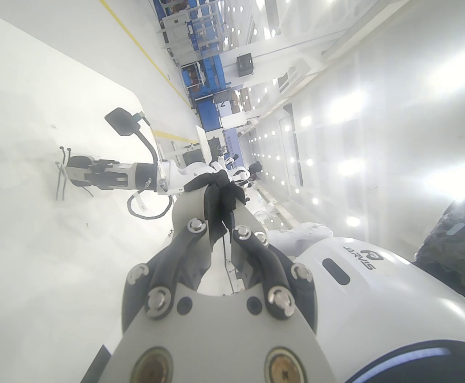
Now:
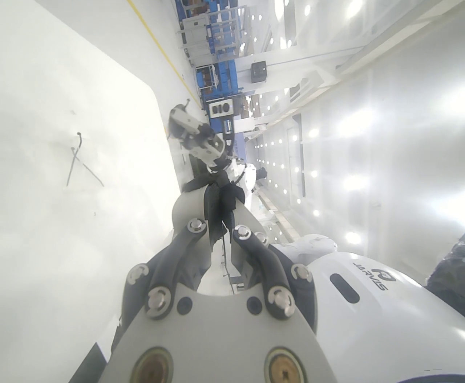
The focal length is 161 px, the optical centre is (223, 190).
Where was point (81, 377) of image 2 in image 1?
[89, 381]
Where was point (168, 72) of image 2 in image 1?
[153, 74]
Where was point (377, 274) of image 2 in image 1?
[365, 255]
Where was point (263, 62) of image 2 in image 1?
[249, 54]
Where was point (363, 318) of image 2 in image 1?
[354, 299]
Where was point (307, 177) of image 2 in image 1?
[303, 166]
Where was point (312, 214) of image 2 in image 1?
[311, 202]
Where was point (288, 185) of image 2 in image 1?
[285, 176]
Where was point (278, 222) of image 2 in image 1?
[278, 214]
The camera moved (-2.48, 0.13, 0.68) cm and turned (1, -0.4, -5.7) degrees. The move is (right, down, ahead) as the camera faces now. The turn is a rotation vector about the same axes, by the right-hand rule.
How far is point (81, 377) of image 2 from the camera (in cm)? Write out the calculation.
In image 1: (89, 381)
Lens distortion: small
Without the rotation = (89, 381) rotated by (-1, 0.4, 5.7) degrees = (70, 372)
Disparity in x = 70 - 81 = -11 px
Pixels from centre = 70 - 223 = -153 px
Depth = (focal length * move right - pixels from centre * move ahead) / disparity = (161 * (-2.48) - (-153) * 0.68) / (-11) = (-399.28 - (-104.04)) / (-11) = -295.24 / (-11) = 26.8 cm
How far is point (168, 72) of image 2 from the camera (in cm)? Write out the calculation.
In image 1: (153, 74)
Lens distortion: small
Without the rotation = (153, 74) rotated by (-1, 0.4, 5.7) degrees = (167, 72)
Disparity in x = 167 - 168 = -1 px, too small to triangulate
Depth ≈ 300.6 cm
